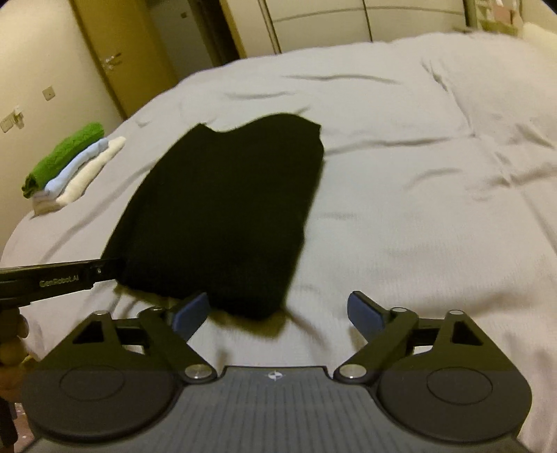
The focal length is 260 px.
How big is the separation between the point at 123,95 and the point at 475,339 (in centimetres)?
227.7

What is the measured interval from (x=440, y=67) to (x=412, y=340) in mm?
707

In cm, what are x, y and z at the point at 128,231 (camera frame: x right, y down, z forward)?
(-15.6, -0.7, 23.7)

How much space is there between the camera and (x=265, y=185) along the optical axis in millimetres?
240

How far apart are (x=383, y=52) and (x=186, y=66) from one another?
3059mm

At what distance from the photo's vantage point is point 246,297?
0.584 feet

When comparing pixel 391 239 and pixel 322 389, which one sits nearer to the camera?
pixel 322 389

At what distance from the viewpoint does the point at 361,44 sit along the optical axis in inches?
35.48

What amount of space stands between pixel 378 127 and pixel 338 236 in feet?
0.88

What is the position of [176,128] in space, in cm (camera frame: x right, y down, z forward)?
(-25.8, -27.0, 57.7)

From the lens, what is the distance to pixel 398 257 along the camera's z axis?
183 mm

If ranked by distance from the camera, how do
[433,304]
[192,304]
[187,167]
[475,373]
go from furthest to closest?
[187,167] → [433,304] → [192,304] → [475,373]

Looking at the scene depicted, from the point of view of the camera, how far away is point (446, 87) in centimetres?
41.4

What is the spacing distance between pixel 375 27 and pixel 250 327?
2202 millimetres

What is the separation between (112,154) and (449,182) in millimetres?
819

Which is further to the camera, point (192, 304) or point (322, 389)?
point (192, 304)

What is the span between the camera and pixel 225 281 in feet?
0.61

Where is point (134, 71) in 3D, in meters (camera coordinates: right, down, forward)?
(-1.189, -1.352, 1.575)

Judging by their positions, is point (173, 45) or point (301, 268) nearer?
point (301, 268)

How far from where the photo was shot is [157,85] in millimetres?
1861

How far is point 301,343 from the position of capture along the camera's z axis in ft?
0.55

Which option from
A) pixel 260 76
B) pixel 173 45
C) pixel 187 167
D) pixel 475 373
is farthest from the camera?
pixel 173 45

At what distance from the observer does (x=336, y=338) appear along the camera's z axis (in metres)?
0.16
